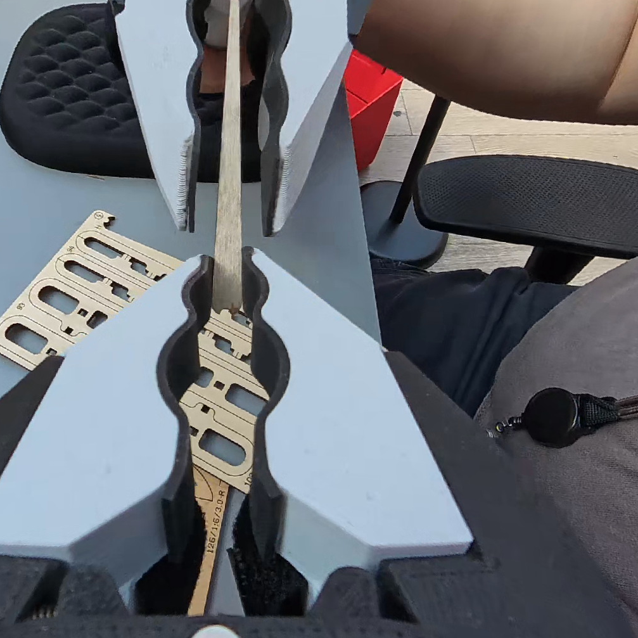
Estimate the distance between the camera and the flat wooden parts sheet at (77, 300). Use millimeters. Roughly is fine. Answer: 228
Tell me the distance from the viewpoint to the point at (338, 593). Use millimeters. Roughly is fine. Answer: 61
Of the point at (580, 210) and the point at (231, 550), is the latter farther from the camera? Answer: No.
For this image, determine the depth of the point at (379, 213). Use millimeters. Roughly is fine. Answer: 1207
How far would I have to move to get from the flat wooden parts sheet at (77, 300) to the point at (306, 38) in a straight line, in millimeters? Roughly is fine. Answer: 155
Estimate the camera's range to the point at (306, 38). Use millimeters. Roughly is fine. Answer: 155
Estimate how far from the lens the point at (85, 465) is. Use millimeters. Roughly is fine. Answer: 70
